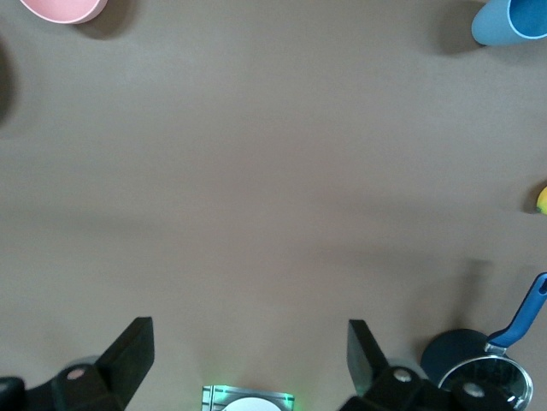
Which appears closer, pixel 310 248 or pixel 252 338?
pixel 310 248

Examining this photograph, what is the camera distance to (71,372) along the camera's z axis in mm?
105

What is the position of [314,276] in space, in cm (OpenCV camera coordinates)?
(7.2, 12.9, 61.8)

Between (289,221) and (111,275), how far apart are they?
35.4 cm

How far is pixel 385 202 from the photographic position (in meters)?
0.578

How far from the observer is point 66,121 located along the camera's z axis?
551 mm

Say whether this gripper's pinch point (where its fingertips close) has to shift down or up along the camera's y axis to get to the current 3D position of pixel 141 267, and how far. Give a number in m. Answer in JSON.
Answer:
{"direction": "down", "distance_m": 0.054}

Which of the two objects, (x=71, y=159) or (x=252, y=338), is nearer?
(x=71, y=159)

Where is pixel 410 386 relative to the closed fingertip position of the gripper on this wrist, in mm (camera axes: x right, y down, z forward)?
(52, -5, -64)

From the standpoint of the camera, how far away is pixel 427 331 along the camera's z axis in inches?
25.38

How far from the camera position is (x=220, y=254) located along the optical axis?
610 millimetres

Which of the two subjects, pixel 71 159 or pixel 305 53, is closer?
pixel 305 53

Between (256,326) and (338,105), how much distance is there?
43.7 centimetres

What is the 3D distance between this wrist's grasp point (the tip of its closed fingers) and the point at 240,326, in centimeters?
51.9

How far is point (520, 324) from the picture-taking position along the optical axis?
0.537 meters

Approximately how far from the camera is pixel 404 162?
559mm

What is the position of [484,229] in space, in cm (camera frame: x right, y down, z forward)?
(37.4, 4.1, 58.9)

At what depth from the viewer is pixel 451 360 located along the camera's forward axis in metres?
0.577

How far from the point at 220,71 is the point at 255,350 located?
0.525 meters

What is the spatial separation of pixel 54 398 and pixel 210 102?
1.634 ft

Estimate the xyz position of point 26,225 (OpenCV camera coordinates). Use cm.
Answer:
(-45.9, 3.4, 60.2)

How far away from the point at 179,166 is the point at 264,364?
1.403 feet

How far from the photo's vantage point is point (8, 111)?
1.800ft

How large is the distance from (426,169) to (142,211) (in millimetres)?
501

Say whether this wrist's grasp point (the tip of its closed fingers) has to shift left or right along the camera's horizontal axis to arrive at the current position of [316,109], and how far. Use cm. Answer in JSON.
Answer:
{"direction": "right", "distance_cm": 7.8}
